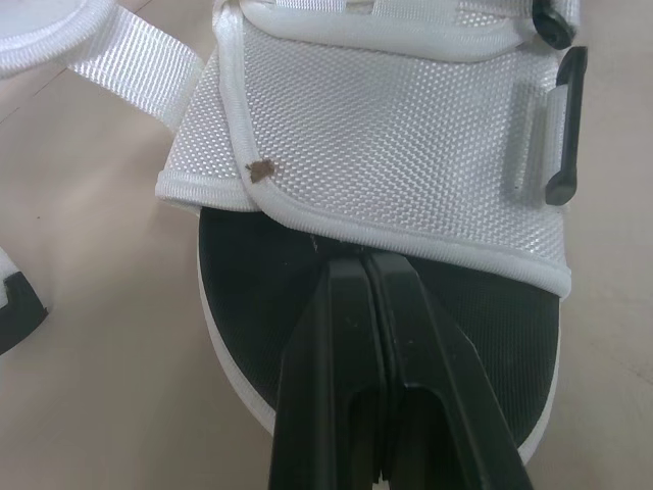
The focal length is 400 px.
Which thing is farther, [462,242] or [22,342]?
[22,342]

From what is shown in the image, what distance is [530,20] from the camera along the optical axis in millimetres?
101

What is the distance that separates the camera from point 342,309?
2.68 inches

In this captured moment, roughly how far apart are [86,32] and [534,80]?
11.3cm

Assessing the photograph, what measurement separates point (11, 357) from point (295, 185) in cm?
10.6

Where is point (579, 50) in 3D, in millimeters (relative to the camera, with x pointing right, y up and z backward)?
(57, 44, -90)

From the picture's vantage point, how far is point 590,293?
0.372 ft

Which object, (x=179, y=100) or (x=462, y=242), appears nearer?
(x=462, y=242)

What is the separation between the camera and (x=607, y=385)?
99mm

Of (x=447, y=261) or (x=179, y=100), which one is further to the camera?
(x=179, y=100)

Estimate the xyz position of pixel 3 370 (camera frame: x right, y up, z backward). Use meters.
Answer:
(-0.098, -0.038, -0.119)

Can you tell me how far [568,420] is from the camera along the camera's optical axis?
95 mm

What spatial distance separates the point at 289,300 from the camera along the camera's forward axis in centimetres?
9.3

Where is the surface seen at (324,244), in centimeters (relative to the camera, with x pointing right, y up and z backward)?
(-0.1, 0.0, -9.7)

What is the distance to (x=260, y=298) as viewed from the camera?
95 millimetres

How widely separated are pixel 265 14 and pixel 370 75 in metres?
0.04

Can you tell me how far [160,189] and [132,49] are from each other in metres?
0.04

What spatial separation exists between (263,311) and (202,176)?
36mm

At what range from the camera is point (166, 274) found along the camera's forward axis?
13.2cm

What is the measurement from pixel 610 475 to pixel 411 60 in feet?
0.35

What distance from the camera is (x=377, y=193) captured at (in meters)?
0.09
